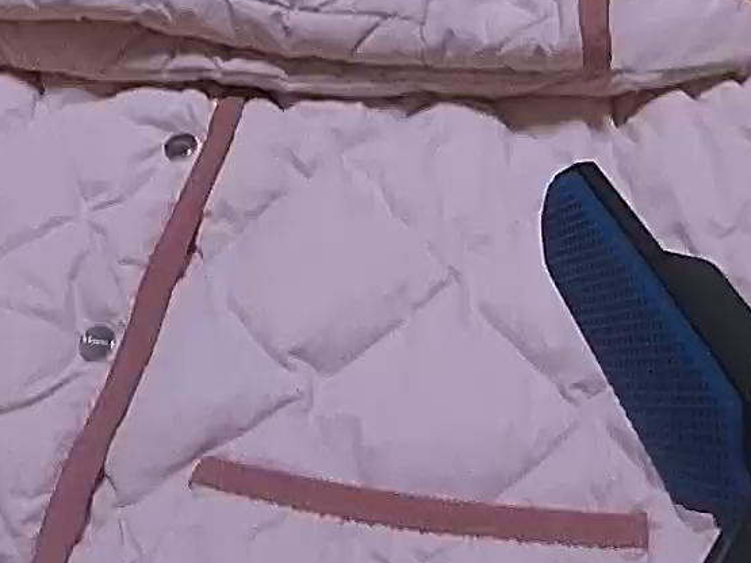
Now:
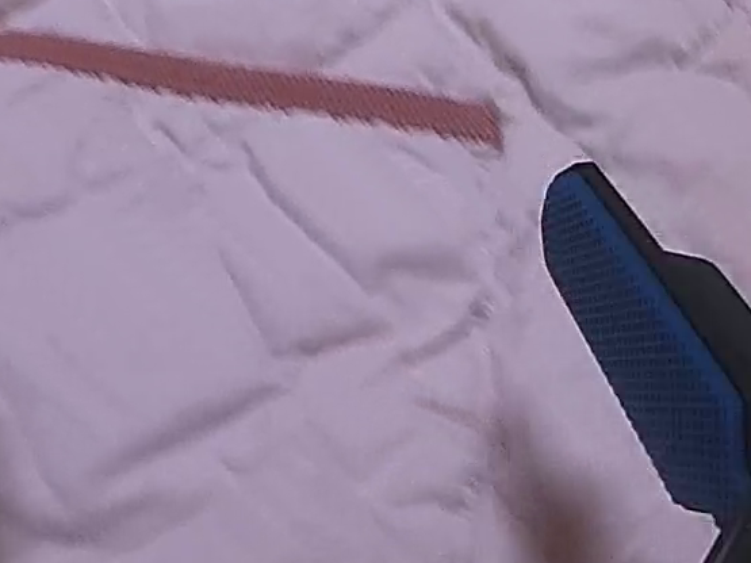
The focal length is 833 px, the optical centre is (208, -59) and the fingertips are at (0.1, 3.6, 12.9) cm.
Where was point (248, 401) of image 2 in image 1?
out of view
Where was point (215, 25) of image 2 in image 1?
[418, 460]
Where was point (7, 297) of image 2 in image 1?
out of view
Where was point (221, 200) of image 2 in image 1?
out of view
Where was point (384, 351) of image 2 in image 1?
out of view
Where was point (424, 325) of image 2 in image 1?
out of view
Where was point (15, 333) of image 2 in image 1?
out of view
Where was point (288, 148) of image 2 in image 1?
out of view
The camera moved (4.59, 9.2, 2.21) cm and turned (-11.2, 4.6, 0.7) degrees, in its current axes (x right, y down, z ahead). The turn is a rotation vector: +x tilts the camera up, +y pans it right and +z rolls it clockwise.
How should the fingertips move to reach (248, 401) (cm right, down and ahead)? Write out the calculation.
Same point in image 1: out of view, so can't triangulate
Estimated depth: about 14.9 cm
Right of the camera: about 0.8 cm
Down from the camera: about 9.3 cm
From the fingertips = (right, down, depth) - fingertips = (0.8, 9.3, 14.9) - (0.1, 3.6, 12.9) = (0.7, 5.7, 2.0) cm
Would closing now pinch that exact spot? no
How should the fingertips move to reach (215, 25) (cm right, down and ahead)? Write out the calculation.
Same point in image 1: (418, 460)
Lens distortion: too large to triangulate
Estimated depth: about 22.6 cm
Right of the camera = (x - centre x) * depth / focal length = (215 - 208) * 22.6 / 833 = 0.2 cm
Down from the camera = (y - centre y) * depth / focal length = (25 - (-59)) * 22.6 / 833 = 2.3 cm
From the fingertips = (right, down, depth) - fingertips = (0.2, 2.3, 22.6) - (0.1, 3.6, 12.9) = (0.1, -1.3, 9.7) cm
Would closing now pinch that exact spot? no
